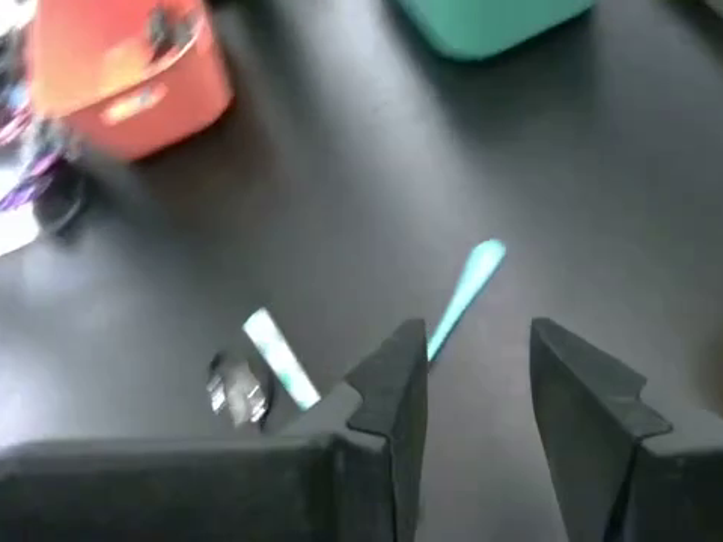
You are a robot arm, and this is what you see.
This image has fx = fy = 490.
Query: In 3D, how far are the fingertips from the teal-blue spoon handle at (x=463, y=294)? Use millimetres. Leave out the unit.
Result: 228
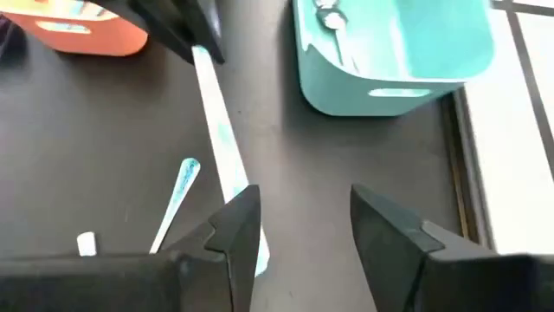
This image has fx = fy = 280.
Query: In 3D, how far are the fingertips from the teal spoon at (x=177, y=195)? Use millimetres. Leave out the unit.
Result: 237
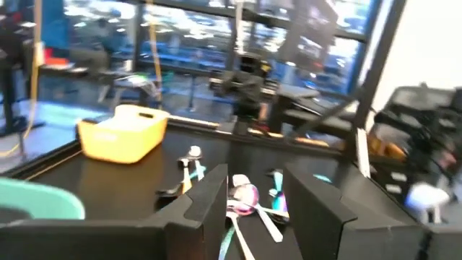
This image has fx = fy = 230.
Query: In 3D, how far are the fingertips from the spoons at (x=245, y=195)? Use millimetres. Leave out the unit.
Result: 319
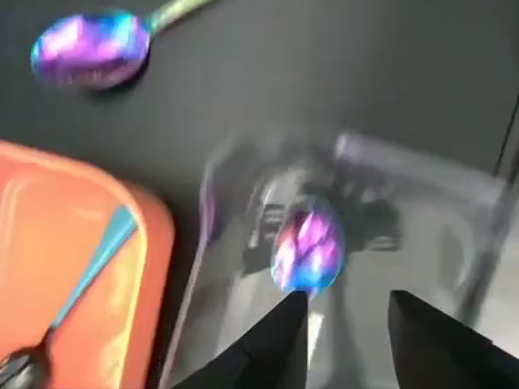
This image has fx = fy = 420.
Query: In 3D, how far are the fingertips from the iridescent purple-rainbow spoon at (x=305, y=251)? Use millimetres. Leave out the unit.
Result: 153
